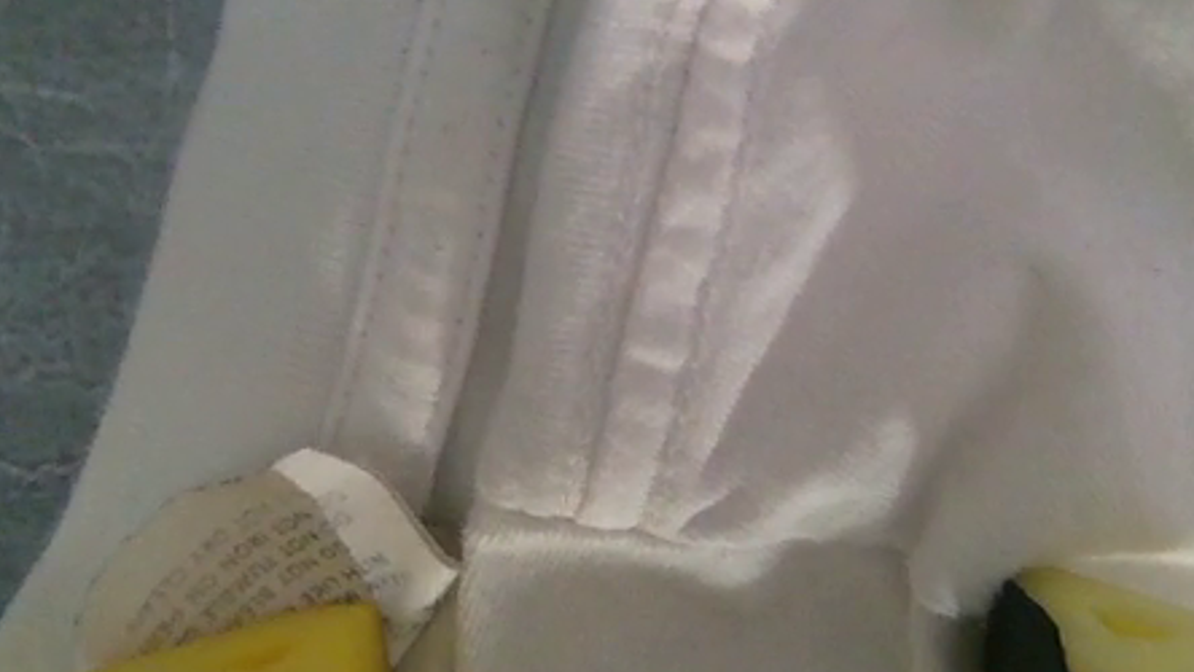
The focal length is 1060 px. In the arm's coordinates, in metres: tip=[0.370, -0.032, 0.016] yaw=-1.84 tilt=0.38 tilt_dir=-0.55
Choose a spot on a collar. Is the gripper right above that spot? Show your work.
Collar: pixel (654, 235)
Spot straight below the gripper: (683, 627)
Error right in the picture: about -0.002 m
Error up in the picture: about 0.036 m
Picture right, in the arm's axes = (cos(yaw), sin(yaw)) = (cos(-1.84), sin(-1.84)) = (-0.266, -0.964)
Picture up, in the arm's axes = (-sin(yaw), cos(yaw)) = (0.964, -0.266)
Move = error right * picture right + error up * picture up = -0.002 * (-0.266, -0.964) + 0.036 * (0.964, -0.266) = (0.035, -0.008) m
Target = tip + move = (0.370, -0.032) + (0.035, -0.008) = (0.405, -0.040) m
Length of the move = sqrt(0.035^2 + (-0.008)^2) = 0.036 m
Lined up (within 0.02 m)? 0.036 >= 0.02, so no
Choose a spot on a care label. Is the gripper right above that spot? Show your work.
Care label: pixel (229, 557)
Spot straight below the gripper: (683, 627)
Error right in the picture: about -0.038 m
Error up in the picture: about 0.009 m
Picture right, in the arm's axes = (cos(yaw), sin(yaw)) = (cos(-1.84), sin(-1.84)) = (-0.266, -0.964)
Picture up, in the arm's axes = (-sin(yaw), cos(yaw)) = (0.964, -0.266)
Move = error right * picture right + error up * picture up = -0.038 * (-0.266, -0.964) + 0.009 * (0.964, -0.266) = (0.019, 0.034) m
Target = tip + move = (0.370, -0.032) + (0.019, 0.034) = (0.389, 0.002) m
Length of the move = sqrt(0.019^2 + 0.034^2) = 0.039 m
Lined up (within 0.02 m)? 0.039 >= 0.02, so no
